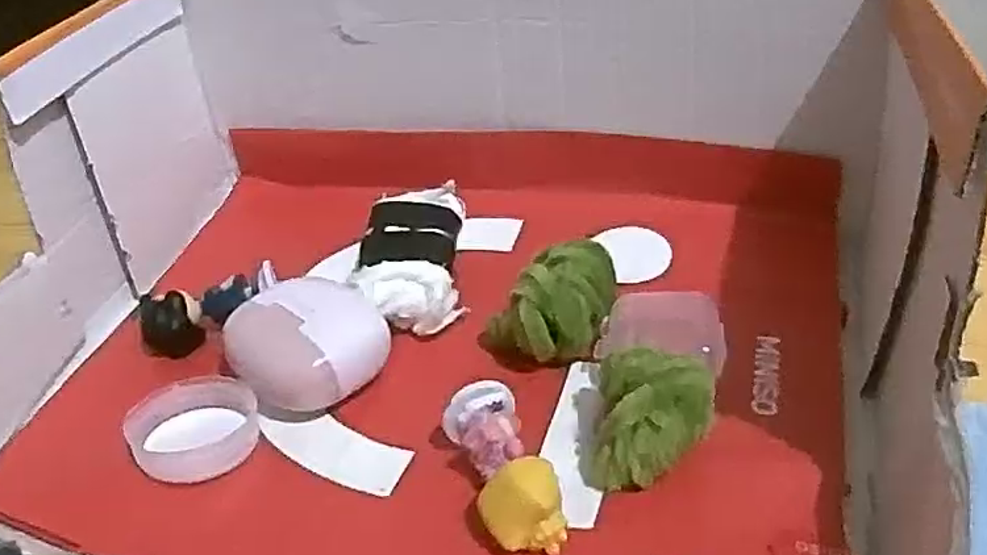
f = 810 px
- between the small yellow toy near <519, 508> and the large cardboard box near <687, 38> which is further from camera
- I think the large cardboard box.
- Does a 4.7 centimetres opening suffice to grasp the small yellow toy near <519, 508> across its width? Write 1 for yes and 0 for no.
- 1
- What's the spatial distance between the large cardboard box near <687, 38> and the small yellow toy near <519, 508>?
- Looks like 175 millimetres.
